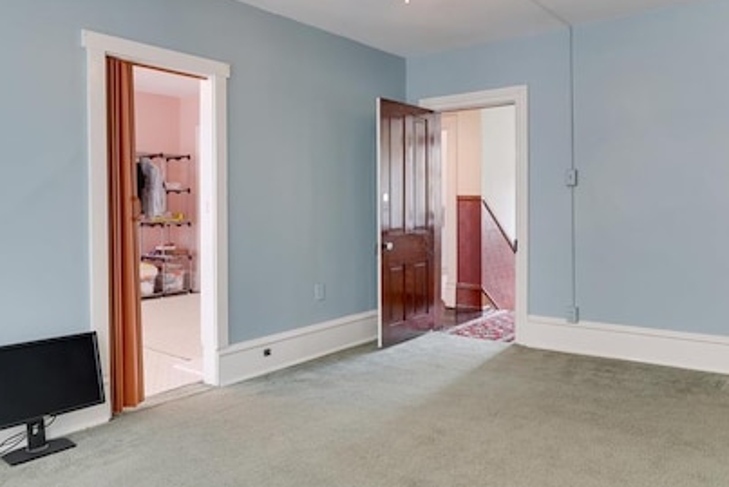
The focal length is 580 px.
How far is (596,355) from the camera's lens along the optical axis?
4.50 meters

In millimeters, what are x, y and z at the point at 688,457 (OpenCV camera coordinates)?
(1500, 981, 2700)

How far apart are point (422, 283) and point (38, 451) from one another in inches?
128

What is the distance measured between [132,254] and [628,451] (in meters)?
2.84

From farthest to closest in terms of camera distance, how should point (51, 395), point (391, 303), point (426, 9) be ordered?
1. point (391, 303)
2. point (426, 9)
3. point (51, 395)

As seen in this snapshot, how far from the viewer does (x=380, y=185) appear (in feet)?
15.6

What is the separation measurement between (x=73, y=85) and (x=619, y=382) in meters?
3.74

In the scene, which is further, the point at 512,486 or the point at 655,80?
the point at 655,80

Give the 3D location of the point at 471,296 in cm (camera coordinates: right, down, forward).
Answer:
(125, 60, 674)

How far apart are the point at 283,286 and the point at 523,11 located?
106 inches

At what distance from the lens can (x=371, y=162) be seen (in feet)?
16.9

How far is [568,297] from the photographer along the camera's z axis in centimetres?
465

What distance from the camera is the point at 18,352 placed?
291 centimetres

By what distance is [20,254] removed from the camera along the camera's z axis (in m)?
2.94

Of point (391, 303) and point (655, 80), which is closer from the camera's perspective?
point (655, 80)

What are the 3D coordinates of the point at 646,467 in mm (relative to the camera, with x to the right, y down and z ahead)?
(1258, 991, 2605)

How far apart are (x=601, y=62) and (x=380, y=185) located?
6.52 ft

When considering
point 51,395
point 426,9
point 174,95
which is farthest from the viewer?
point 174,95

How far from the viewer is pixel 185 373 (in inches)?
164

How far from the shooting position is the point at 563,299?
15.4ft

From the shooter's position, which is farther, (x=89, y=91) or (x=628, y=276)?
(x=628, y=276)

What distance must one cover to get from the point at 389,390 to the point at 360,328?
1.31 metres

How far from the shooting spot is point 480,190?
6.88 metres
